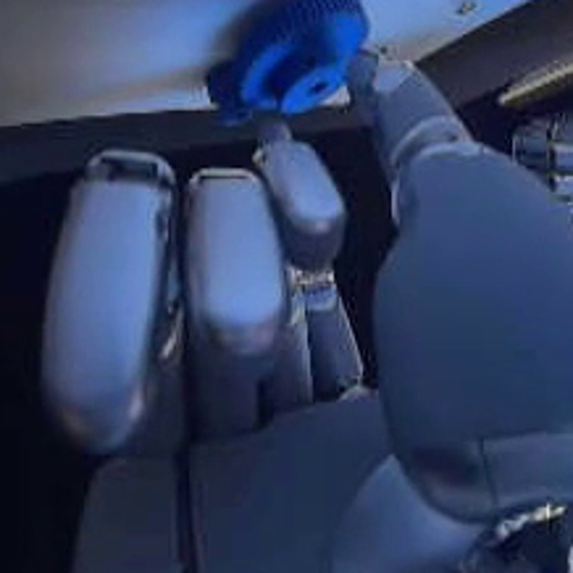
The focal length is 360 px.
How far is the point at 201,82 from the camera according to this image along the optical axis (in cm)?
15.5

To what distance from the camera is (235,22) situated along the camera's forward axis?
4.56 inches

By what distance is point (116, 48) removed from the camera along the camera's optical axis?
0.106 metres

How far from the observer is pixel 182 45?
0.393 ft

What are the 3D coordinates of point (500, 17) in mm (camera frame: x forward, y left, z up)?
(179, -144, 146)

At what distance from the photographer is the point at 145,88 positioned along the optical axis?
0.141 m

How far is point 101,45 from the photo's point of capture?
0.100 m

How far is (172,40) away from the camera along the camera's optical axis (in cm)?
11.4

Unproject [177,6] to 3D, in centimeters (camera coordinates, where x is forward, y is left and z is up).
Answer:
(9.6, 3.8, 6.8)

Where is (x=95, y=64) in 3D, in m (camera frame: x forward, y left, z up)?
(0.109, 0.072, 0.059)

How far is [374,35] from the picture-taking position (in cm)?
16.2

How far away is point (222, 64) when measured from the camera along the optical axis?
0.469 feet
